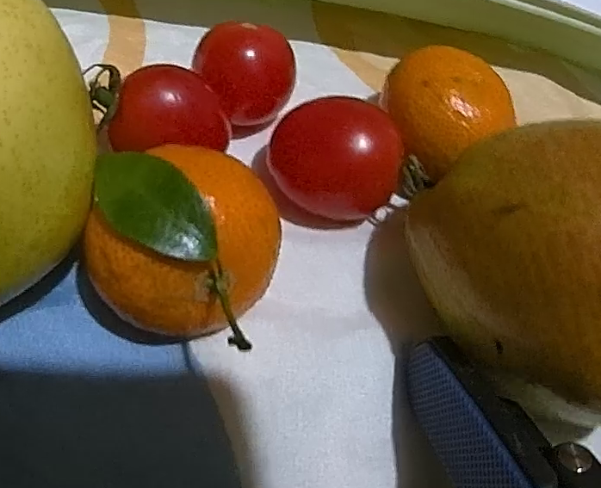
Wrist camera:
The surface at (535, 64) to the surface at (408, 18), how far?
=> Best guess: 5.4 centimetres.
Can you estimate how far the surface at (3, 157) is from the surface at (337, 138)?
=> Somewhere around 7.4 centimetres.
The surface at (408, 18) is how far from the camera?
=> The camera is 18.8 centimetres from the surface at (408, 18).
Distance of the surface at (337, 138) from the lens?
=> Close to 12.0 centimetres.
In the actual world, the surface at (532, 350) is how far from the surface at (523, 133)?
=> approx 4.1 centimetres
